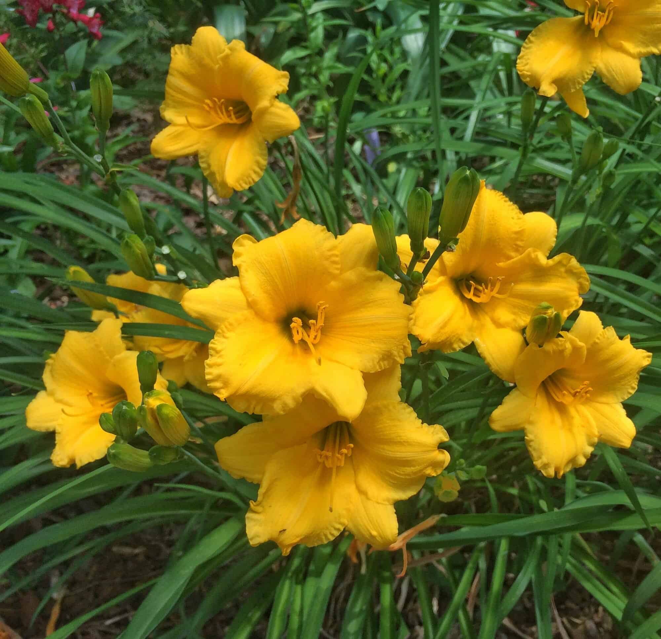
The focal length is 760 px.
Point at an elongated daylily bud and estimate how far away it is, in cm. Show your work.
Location: (457, 204)
Opposite edges: (444, 243), (471, 169)
Span in the image = sqrt((471 - 444)**2 + (243 - 169)**2) = 79 px
Actual span ~ 2.9 cm
Distance = focal length * actual span / span in the image = 760 * 2.9 / 79 = 27.9 cm
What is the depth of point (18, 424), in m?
0.39
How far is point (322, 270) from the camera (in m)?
0.29
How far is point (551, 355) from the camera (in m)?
0.30
